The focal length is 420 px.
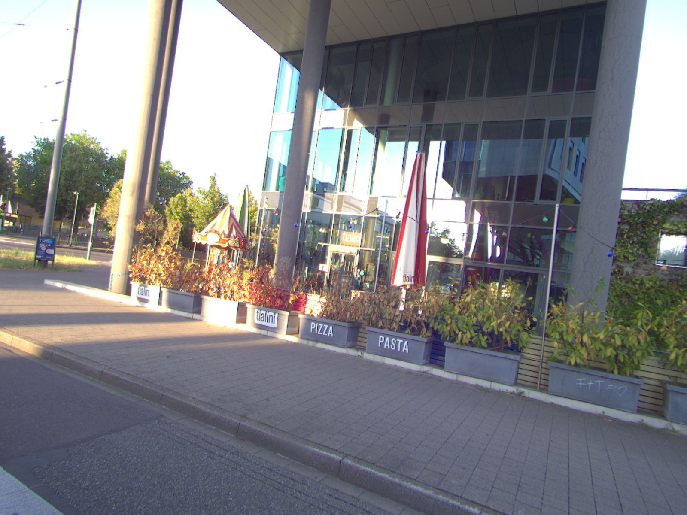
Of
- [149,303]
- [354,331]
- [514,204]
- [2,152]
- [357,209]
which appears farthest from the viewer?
[2,152]

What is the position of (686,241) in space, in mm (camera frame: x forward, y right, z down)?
(16589, 12950, -576)

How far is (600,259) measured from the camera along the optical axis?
745 centimetres

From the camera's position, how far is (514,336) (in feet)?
19.4

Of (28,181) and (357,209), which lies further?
(28,181)

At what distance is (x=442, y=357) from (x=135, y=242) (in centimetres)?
869

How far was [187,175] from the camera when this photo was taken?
254 ft

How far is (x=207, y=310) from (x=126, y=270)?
417 cm

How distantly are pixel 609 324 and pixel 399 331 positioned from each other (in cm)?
290

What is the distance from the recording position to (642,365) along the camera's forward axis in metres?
5.66

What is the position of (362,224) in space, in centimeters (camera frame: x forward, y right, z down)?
(1949, 86, -146)

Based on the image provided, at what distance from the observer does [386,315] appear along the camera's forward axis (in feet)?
24.5

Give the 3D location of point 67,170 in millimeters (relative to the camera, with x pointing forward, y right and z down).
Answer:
(54987, -36585, -11056)

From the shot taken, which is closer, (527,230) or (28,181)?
(527,230)

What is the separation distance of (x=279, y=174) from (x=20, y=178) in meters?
58.8

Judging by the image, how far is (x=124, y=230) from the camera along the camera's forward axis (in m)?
11.2

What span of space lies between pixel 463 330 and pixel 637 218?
47.8 ft

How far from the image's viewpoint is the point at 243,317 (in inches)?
330

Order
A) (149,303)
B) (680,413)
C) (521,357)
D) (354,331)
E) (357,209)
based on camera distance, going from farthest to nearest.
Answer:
(357,209), (149,303), (354,331), (521,357), (680,413)

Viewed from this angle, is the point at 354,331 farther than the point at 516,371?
Yes

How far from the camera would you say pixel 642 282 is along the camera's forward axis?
658 inches

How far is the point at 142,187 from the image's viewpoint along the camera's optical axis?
449 inches

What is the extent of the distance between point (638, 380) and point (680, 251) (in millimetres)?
14865
